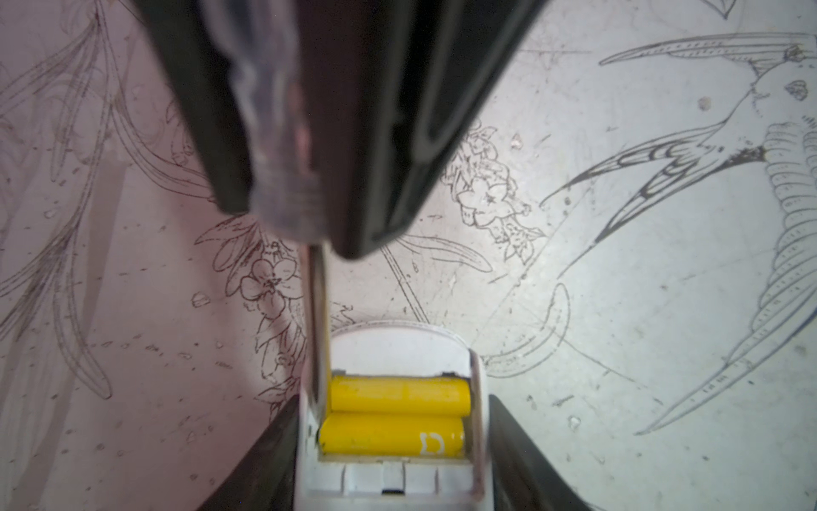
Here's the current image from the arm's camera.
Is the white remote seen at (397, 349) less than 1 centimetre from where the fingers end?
nope

